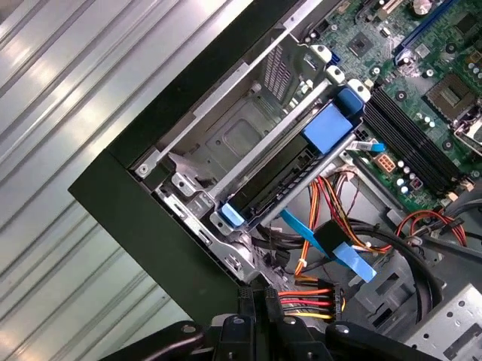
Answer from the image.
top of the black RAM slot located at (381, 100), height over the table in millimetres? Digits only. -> 20
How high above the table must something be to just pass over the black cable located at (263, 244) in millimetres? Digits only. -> 70
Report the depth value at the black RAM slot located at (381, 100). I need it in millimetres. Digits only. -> 319
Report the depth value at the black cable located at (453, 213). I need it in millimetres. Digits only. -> 317
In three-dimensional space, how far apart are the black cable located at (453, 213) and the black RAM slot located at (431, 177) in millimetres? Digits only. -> 45
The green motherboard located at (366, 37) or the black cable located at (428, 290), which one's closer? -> black cable
